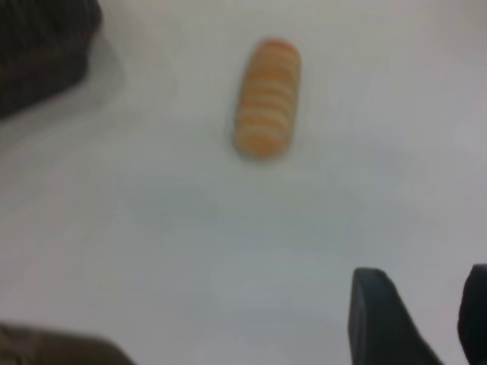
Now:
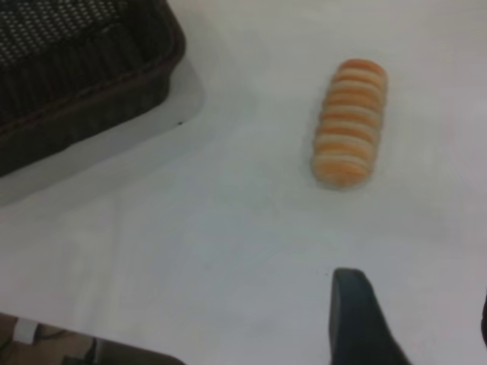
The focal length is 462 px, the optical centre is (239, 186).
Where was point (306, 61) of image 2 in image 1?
[224, 43]
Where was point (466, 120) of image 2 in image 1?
[372, 96]
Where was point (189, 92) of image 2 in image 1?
[108, 71]
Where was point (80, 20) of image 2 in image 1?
out of view
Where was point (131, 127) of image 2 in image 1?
[46, 106]
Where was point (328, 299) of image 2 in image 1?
[254, 263]
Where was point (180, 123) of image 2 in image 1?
[99, 103]
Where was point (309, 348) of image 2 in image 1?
[237, 310]
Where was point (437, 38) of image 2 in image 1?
[344, 23]
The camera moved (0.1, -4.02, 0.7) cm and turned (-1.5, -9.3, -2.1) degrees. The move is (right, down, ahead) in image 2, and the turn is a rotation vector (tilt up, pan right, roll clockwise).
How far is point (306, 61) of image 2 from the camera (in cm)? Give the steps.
Match in image 1: (224, 43)
Lens distortion: small
With the camera's turn undone = (224, 43) rotated by (1.5, 9.3, 2.1) degrees = (305, 29)
Disparity in y = 29 - 61 = -32 px
Pixels from centre = 29 - 186 = -157 px
Depth = (focal length * move down - pixels from centre * move ahead) / disparity = (462 * (-4.02) - (-157) * 0.7) / (-32) = (-1857.24 - (-109.9)) / (-32) = -1747.34 / (-32) = 54.6 cm
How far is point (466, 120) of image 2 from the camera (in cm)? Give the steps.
Match in image 1: (372, 96)
Lens distortion: small
With the camera's turn undone = (372, 96) rotated by (1.5, 9.3, 2.1) degrees = (463, 84)
Disparity in y = 84 - 120 = -36 px
Pixels from centre = 84 - 186 = -102 px
Depth = (focal length * move down - pixels from centre * move ahead) / disparity = (462 * (-4.02) - (-102) * 0.7) / (-36) = (-1857.24 - (-71.4)) / (-36) = -1785.84 / (-36) = 49.6 cm
